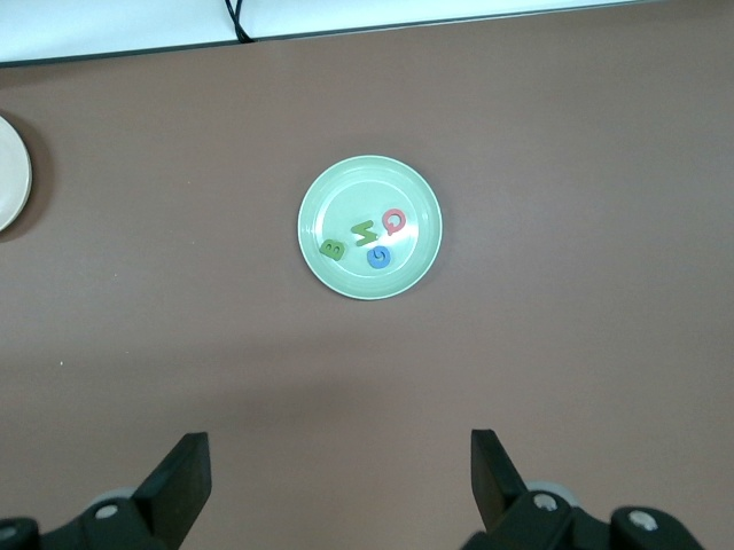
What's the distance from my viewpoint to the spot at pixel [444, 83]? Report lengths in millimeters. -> 631mm
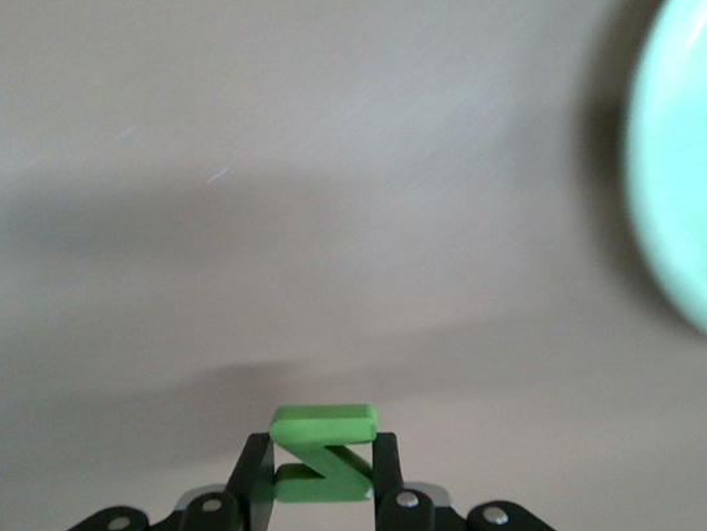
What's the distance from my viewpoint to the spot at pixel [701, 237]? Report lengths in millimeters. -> 220mm
